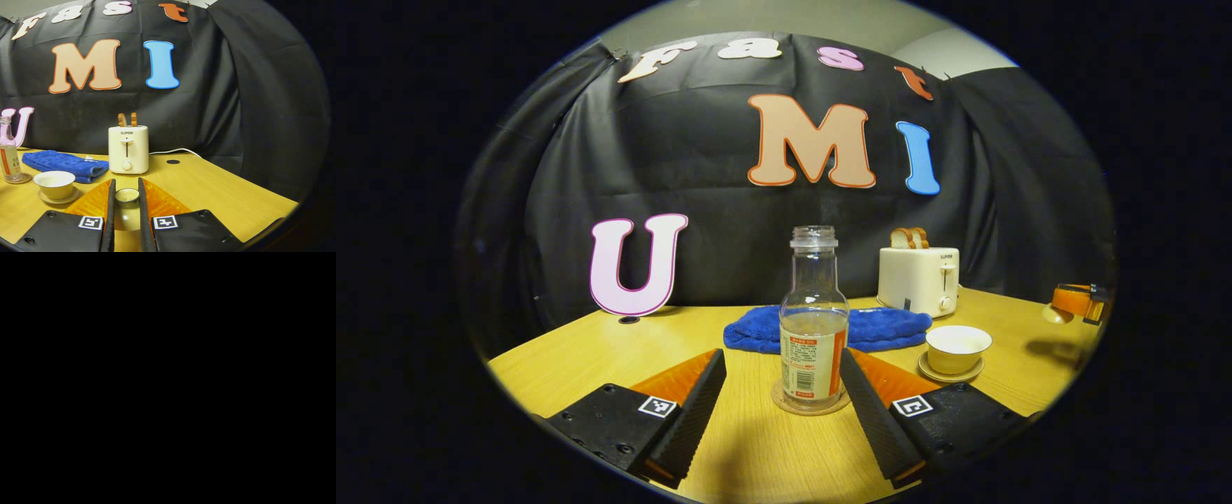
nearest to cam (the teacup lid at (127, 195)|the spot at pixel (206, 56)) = the teacup lid at (127, 195)
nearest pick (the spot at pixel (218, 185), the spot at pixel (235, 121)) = the spot at pixel (218, 185)
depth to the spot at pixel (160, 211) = 0.080 m
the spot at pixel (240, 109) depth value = 0.632 m
